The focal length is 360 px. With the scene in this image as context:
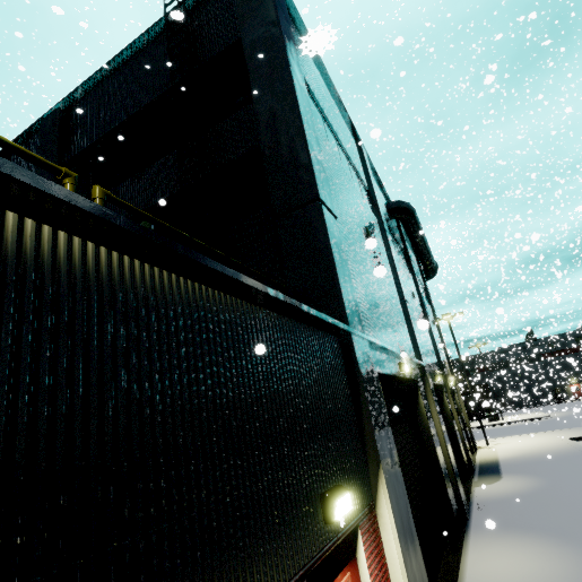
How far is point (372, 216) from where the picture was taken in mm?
13827

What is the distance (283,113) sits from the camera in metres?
7.54

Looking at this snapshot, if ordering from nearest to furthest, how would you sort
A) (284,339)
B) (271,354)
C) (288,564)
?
(288,564) → (271,354) → (284,339)

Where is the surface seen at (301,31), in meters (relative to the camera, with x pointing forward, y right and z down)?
(11.42, 0.32, -7.87)

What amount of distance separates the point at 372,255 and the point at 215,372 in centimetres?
899

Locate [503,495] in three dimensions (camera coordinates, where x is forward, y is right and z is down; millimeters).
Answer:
(12663, 7727, 7456)

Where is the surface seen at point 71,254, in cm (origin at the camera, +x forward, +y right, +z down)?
(207, -123, -20)

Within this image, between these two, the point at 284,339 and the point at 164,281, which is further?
the point at 284,339

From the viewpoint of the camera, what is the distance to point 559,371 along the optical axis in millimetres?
62436

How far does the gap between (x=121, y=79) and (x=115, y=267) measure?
38.0 feet

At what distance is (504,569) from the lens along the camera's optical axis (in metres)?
7.38

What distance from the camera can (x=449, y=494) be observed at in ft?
34.1

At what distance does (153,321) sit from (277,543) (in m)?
2.03

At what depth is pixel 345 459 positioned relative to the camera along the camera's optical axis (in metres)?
4.51

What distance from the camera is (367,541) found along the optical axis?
432 centimetres

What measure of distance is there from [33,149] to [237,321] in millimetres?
13812

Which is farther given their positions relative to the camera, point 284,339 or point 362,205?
point 362,205

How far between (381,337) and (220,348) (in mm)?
6367

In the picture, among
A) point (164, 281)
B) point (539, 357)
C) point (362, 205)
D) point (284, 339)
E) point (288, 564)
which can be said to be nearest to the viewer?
point (164, 281)

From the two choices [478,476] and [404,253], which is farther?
[404,253]

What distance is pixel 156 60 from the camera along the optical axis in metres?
10.6

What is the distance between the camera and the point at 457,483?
36.6 ft

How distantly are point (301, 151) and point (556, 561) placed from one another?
10002mm
